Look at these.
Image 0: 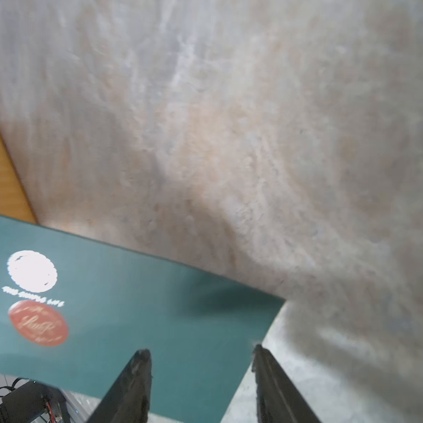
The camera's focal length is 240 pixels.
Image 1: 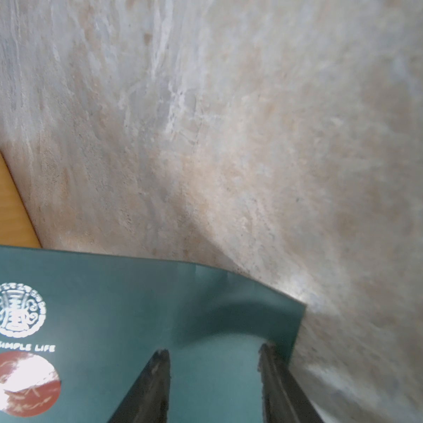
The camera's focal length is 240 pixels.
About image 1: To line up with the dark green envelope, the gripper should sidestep left.
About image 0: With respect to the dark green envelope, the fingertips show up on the right side of the frame.
